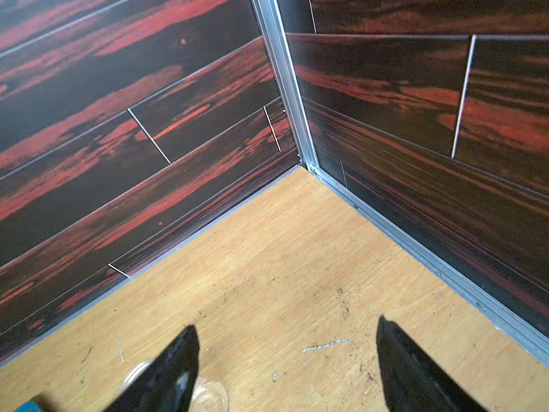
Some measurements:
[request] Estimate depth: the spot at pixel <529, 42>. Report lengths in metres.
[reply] 0.148 metres
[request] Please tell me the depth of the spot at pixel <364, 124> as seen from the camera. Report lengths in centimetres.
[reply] 35.0 centimetres
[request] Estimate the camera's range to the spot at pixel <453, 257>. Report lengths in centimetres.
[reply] 33.0 centimetres
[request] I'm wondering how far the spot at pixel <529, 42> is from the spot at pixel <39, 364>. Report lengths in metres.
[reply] 0.785 metres
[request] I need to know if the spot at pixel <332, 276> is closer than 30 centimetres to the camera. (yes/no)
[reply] No
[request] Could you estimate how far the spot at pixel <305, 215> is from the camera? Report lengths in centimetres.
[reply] 46.5 centimetres
